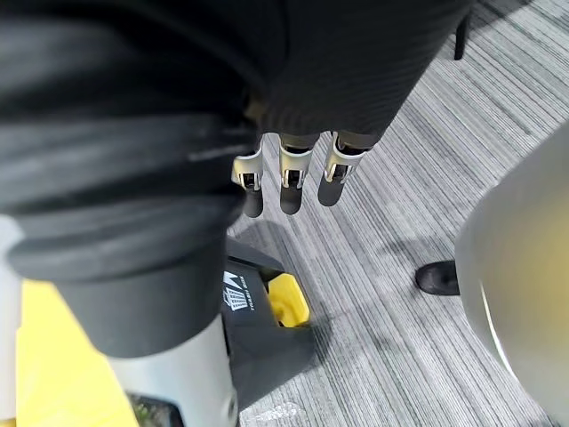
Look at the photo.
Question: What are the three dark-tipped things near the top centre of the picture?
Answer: They look like the fingers of a robot hand.

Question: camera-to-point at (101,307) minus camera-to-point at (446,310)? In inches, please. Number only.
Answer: -18.4

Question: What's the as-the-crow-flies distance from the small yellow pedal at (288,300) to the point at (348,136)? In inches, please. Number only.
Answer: 21.6

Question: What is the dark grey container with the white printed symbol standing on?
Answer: It is standing on the carpeted floor.

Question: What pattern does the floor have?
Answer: The floor has thin streaky stripes in lighter and darker grey.

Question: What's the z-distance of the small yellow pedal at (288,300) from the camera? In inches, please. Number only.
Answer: 24.2

